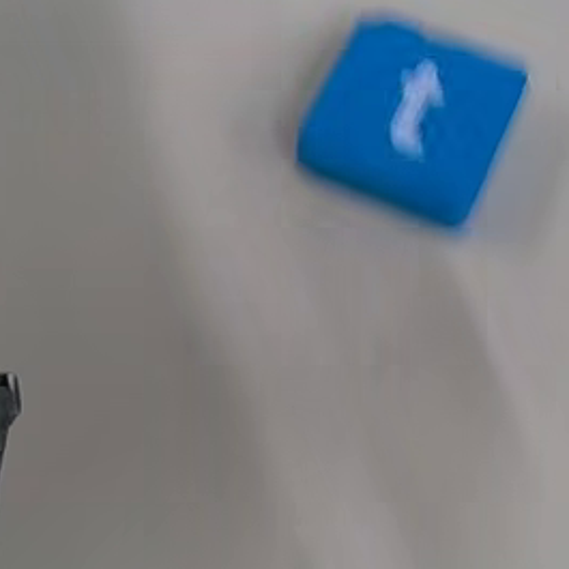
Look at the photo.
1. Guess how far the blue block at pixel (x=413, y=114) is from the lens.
16.1 cm
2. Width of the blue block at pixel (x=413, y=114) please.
3.5 cm
